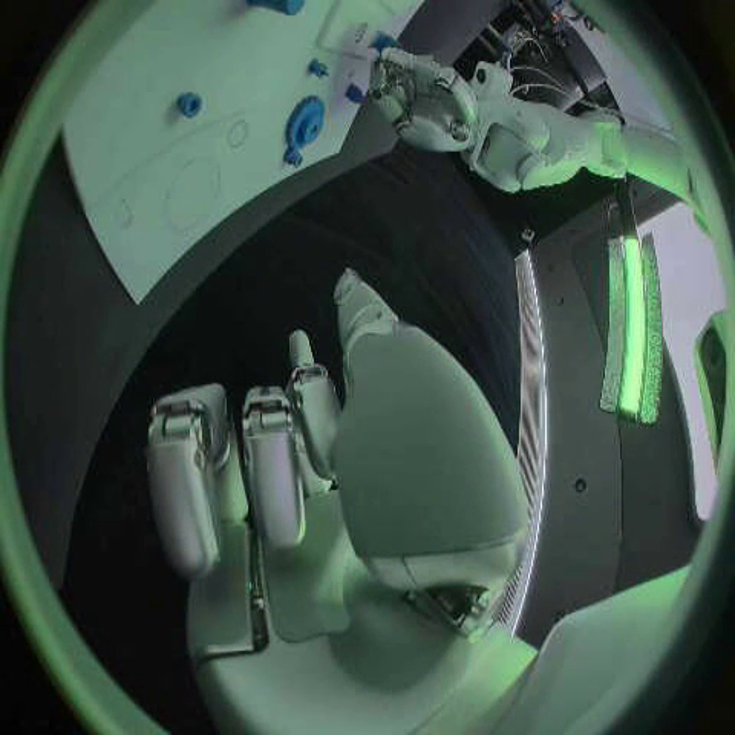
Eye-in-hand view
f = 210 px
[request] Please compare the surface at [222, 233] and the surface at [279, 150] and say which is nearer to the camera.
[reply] The surface at [279, 150].
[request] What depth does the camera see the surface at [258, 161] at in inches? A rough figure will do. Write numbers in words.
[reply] Seven inches.
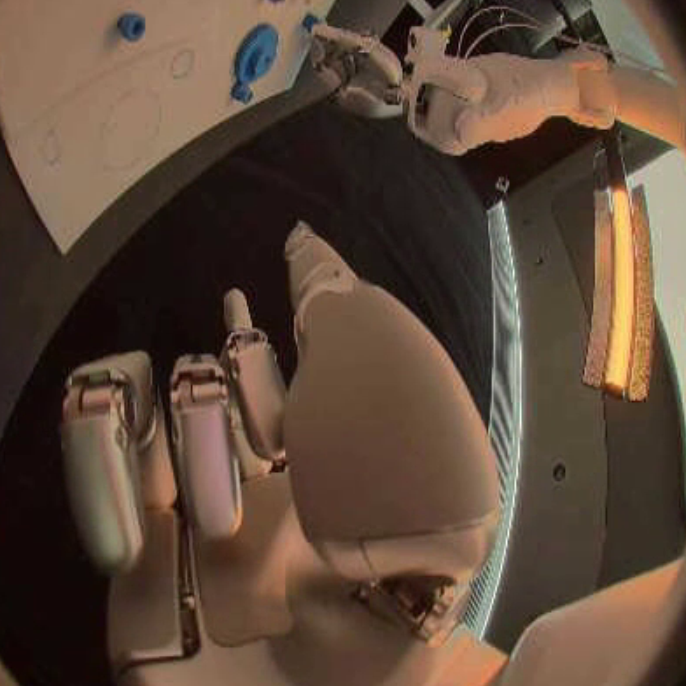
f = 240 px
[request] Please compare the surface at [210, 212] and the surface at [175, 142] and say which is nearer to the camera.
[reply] The surface at [175, 142].
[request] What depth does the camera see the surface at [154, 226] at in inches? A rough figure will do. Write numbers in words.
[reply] Nine inches.
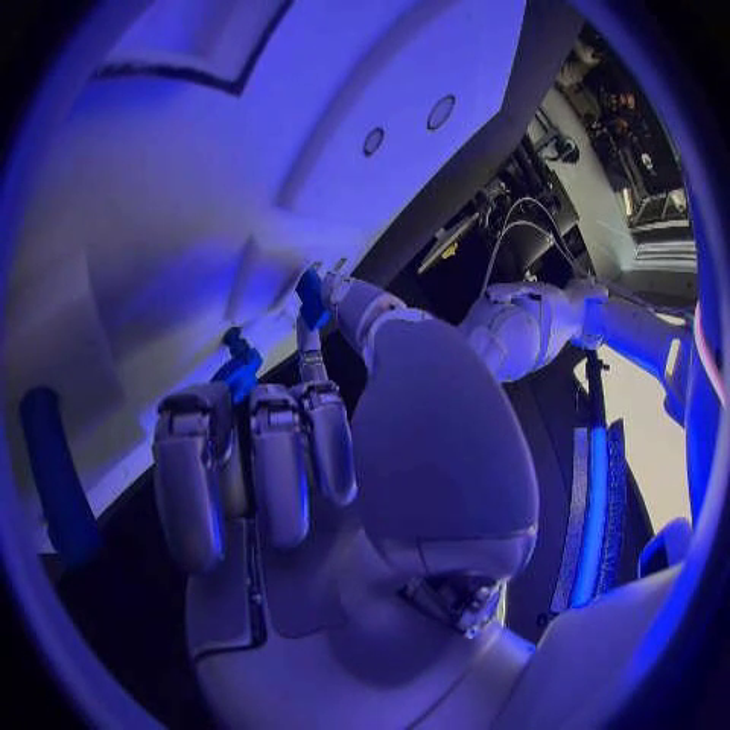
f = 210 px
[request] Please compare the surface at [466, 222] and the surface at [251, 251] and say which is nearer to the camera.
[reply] The surface at [251, 251].
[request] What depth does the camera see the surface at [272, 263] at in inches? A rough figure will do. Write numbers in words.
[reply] Four inches.
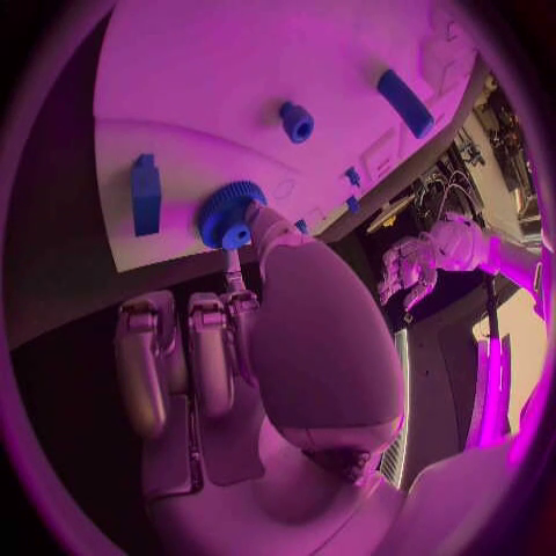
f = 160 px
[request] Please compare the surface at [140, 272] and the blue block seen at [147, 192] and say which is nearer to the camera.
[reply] The blue block seen at [147, 192].
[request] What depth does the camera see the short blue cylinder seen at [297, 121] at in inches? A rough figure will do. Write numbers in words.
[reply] Two inches.
